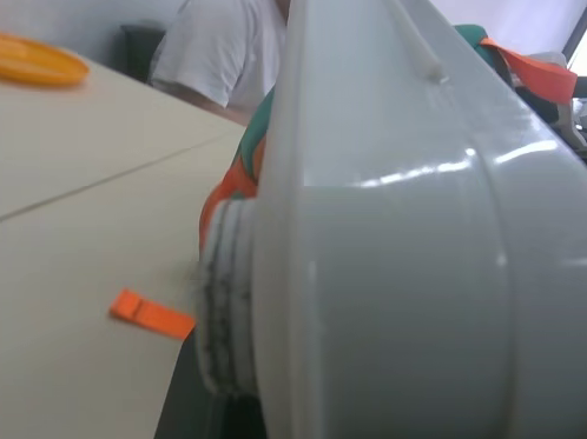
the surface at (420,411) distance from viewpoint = 0.052 metres
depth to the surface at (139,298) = 0.301 metres
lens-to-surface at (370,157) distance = 0.062 metres
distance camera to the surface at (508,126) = 0.067 metres
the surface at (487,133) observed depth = 0.066 metres
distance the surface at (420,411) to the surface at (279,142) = 0.039 metres
